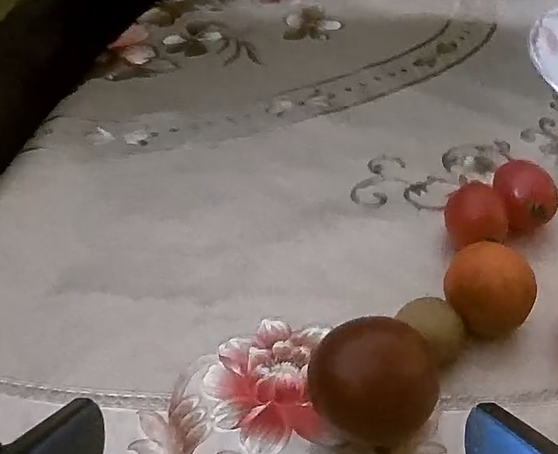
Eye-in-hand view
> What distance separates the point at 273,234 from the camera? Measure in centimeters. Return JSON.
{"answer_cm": 24.7}
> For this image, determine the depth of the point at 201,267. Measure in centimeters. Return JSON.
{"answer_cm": 23.5}
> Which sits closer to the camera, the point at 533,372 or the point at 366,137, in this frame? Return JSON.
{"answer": "point at 533,372"}
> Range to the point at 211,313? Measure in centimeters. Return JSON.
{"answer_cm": 21.8}
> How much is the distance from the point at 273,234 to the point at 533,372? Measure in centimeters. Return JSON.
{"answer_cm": 11.8}
